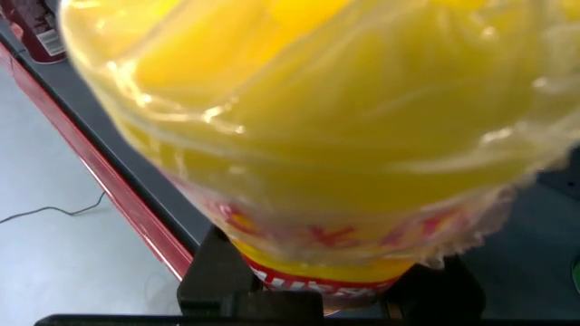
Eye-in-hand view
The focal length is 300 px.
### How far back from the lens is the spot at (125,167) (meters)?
0.330 meters.

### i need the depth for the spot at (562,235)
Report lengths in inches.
Depth: 10.7 inches.

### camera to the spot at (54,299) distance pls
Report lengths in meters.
The camera is 1.130 meters from the spot at (54,299).

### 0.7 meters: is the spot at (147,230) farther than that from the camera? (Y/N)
N

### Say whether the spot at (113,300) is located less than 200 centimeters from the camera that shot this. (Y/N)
Y

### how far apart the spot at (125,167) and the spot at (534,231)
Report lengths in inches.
16.3 inches

